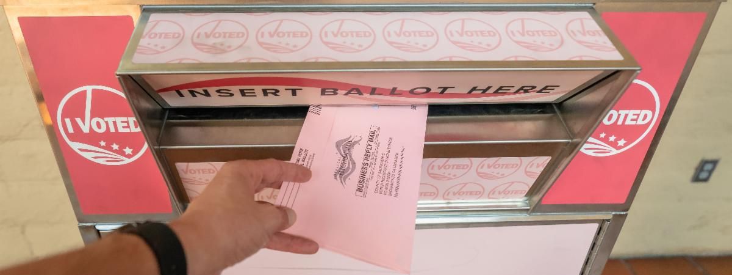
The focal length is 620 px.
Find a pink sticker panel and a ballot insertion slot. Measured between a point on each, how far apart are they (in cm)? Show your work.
Pink sticker panel: at (377, 37), depth ≈ 66.2 cm
Ballot insertion slot: at (440, 135), depth ≈ 75.3 cm
Difference in the image plane ≈ 13.1 cm
Depth difference = 75.3 - 66.2 = 9.1 cm
Straight-line distance = √(difference in the image plane² + depth difference²) = √(13.1² + 9.1²) = 16.0 cm
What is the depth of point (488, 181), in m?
0.857
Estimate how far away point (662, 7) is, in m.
0.741
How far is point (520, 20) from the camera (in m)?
0.694
